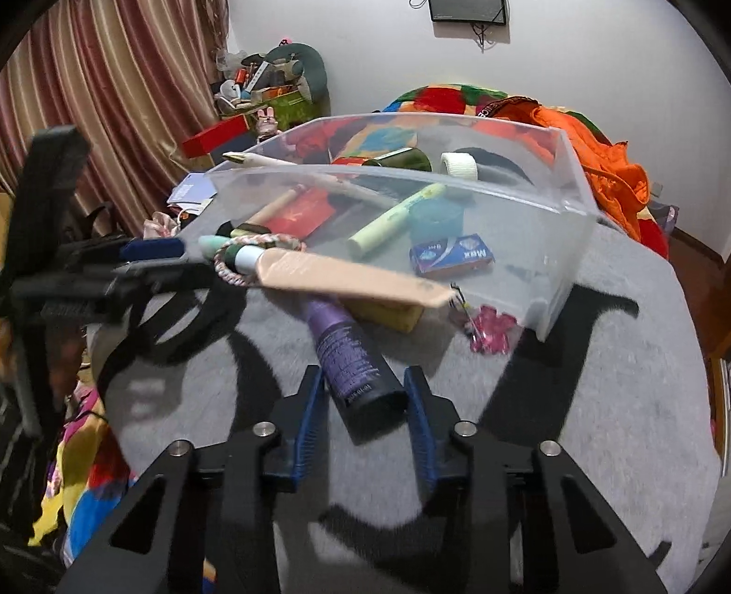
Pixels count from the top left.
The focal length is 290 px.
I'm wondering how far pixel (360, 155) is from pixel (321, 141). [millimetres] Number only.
51

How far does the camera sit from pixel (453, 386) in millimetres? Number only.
123

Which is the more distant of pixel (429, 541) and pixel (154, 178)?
pixel (154, 178)

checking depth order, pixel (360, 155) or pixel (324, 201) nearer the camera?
pixel (324, 201)

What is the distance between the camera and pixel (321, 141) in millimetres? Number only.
293

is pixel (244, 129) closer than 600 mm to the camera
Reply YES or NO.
NO

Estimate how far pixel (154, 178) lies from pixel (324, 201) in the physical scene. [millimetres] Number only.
1934

